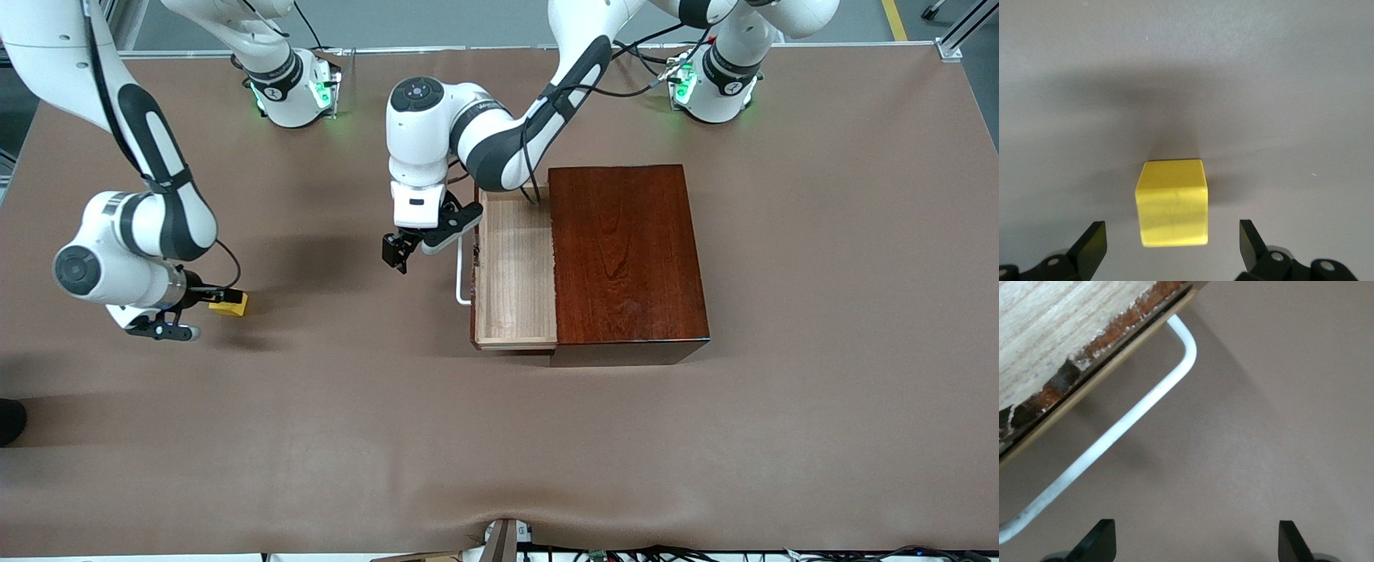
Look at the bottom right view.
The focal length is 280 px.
Q: How far do I need to slide sideways to line up with the handle located at (1126,423)?
[A] 4 cm to the right [B] 4 cm to the left
A: [B]
Q: I'd like to know the vertical offset, gripper frame, from my fingers' line to the handle located at (1126,423).
[A] 7 cm up [B] 7 cm down
A: [A]
Q: What's the range from the camera to the handle located at (1126,423)?
[A] 35 cm [B] 16 cm [C] 171 cm [D] 78 cm
A: [B]
